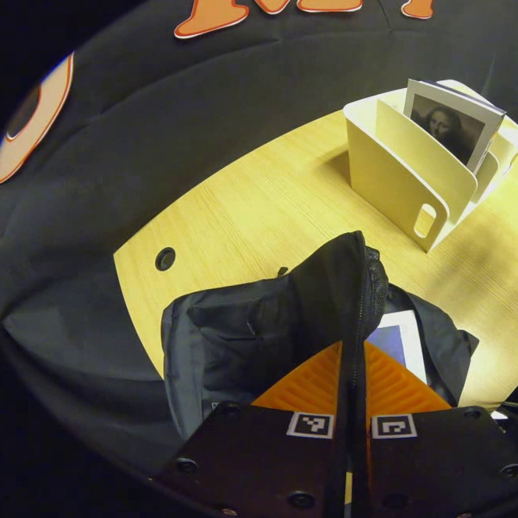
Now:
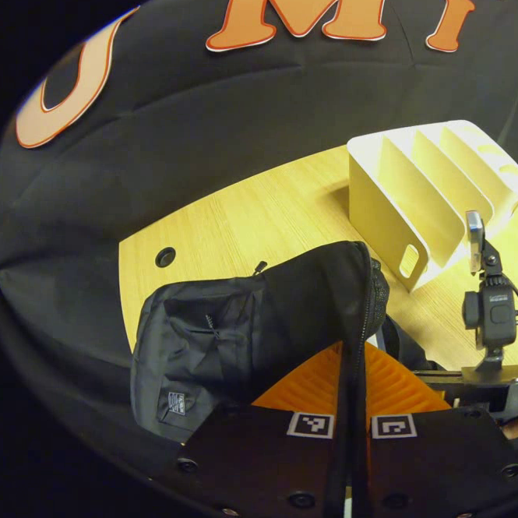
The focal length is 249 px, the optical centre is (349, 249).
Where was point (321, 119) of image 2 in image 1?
[302, 90]
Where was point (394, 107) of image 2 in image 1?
[374, 72]
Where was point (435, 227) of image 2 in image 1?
[445, 183]
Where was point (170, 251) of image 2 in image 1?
[168, 251]
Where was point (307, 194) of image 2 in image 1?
[301, 167]
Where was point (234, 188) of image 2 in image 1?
[223, 173]
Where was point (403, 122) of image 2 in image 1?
[384, 86]
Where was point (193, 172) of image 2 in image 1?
[178, 164]
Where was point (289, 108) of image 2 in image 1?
[269, 83]
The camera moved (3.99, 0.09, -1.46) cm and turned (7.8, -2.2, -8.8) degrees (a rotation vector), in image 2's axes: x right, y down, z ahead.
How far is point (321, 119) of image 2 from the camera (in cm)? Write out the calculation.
Same point in image 1: (302, 90)
Lens distortion: too large to triangulate
Depth by eye ~ 53.0 cm
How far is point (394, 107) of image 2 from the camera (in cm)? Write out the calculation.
Same point in image 1: (374, 72)
Lens distortion: too large to triangulate
Depth by eye ~ 60.2 cm
